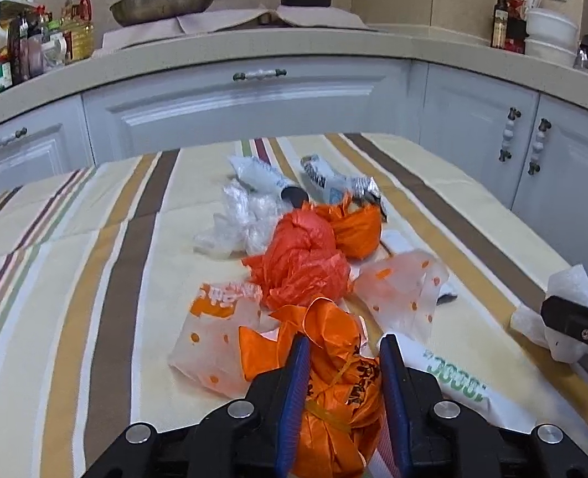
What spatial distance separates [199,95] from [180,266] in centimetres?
54.6

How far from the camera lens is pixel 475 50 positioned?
56.5cm

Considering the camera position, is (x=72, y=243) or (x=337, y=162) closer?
(x=72, y=243)

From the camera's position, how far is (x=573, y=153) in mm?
445

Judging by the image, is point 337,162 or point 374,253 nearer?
point 374,253

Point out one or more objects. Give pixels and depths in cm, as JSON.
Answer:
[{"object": "dotted wrapper", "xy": [212, 340], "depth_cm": 14.4}, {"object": "knotted orange plastic bag", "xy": [339, 412], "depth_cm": 9.7}, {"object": "striped tablecloth", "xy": [67, 291], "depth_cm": 22.8}, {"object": "white towel", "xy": [570, 285], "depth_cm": 14.0}]

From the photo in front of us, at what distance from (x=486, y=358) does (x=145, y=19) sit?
3.178 feet

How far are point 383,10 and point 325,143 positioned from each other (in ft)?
2.838

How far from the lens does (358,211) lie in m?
0.244

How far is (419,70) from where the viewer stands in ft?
2.524

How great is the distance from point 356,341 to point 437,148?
31.79 inches

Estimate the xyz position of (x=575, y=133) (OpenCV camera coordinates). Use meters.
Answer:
(0.483, -0.200, 0.430)

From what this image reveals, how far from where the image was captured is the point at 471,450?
0.055 metres

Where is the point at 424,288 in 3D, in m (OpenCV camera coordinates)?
(0.068, 0.026, 0.168)

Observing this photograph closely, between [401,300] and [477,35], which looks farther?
[477,35]

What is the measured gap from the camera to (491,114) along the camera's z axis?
60.1 centimetres

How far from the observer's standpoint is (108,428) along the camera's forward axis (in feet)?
0.452

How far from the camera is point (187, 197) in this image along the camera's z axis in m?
0.348
